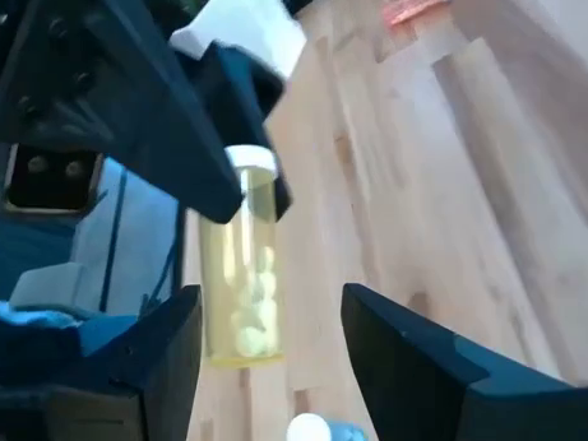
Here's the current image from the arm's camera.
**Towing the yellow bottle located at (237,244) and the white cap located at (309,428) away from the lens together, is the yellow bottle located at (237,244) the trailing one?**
yes

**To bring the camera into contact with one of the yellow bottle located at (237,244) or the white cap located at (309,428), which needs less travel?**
the yellow bottle

